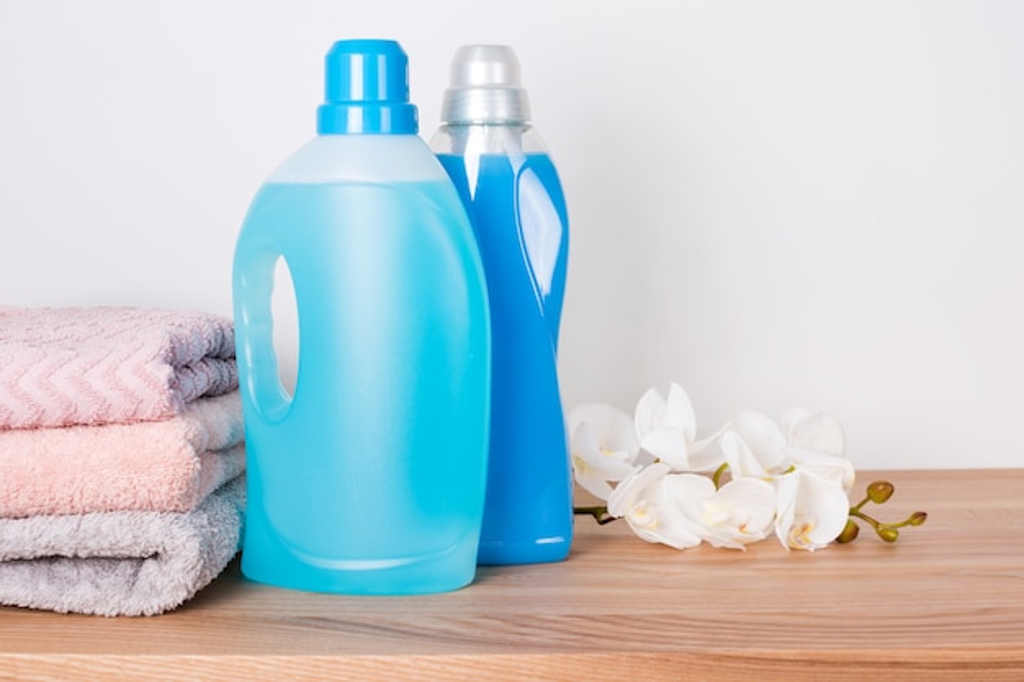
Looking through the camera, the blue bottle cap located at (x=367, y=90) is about 102.5 cm away.
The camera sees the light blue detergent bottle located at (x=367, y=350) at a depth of 100.9 cm.
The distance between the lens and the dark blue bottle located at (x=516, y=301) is 108.5 cm.
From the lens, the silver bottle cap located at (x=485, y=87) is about 107.6 cm away.
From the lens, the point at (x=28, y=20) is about 130.5 cm away.
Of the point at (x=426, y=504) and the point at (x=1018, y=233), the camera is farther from the point at (x=1018, y=233).
